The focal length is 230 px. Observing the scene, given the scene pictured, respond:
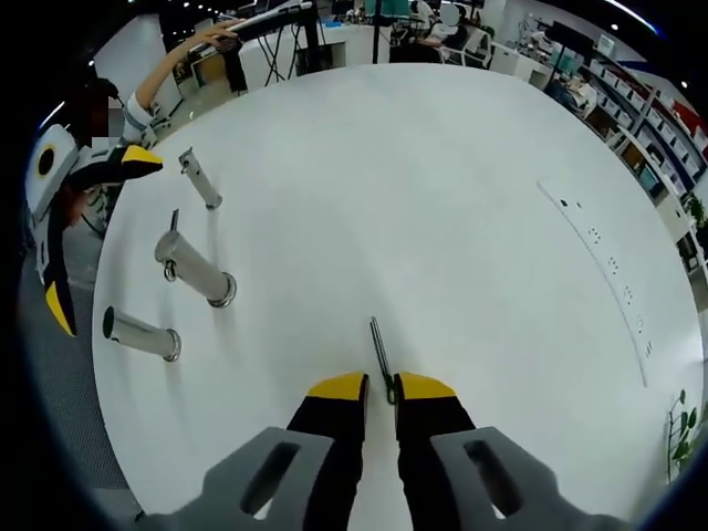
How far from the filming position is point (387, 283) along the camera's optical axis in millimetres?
148

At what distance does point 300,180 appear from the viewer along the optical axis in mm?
190

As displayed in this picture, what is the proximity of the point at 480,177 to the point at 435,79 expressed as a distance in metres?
0.32

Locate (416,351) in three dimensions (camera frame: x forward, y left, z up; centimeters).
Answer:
(12.9, -2.8, -4.7)

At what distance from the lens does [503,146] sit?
0.748ft

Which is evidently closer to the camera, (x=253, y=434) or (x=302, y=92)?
(x=253, y=434)

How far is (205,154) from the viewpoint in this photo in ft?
0.74

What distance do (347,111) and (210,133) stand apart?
0.710 ft

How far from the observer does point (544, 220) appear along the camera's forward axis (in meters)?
0.18

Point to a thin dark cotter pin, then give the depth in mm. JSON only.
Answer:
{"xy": [381, 349], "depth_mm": 130}

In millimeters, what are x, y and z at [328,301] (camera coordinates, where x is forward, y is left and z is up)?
(143, 25, -19)

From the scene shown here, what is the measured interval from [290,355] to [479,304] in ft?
0.41

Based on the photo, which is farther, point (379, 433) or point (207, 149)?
point (207, 149)

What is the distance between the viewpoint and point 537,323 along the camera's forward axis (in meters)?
0.13

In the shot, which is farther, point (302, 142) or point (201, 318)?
point (302, 142)

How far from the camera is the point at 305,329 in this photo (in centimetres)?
13.5

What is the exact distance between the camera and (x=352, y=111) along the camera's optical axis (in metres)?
0.25

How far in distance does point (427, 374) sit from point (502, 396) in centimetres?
5.5
